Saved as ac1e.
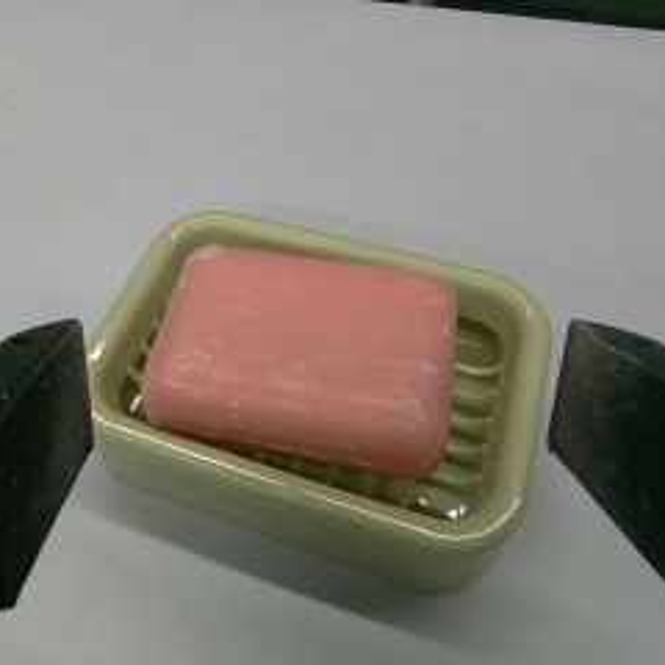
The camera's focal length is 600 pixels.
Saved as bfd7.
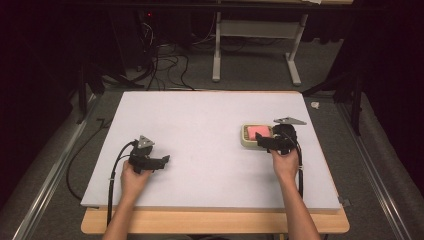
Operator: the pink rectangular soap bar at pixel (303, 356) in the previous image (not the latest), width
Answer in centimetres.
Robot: Probably around 5.3 cm.
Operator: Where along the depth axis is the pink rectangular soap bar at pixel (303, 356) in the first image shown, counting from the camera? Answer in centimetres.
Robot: I'd say 14.9 cm.
